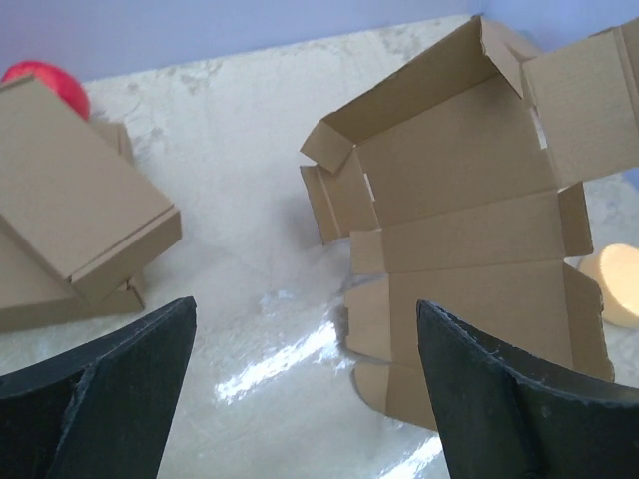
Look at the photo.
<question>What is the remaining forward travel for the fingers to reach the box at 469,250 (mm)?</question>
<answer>Around 121 mm forward.</answer>
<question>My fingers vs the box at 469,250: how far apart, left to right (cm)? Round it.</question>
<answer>That's 12 cm right.</answer>
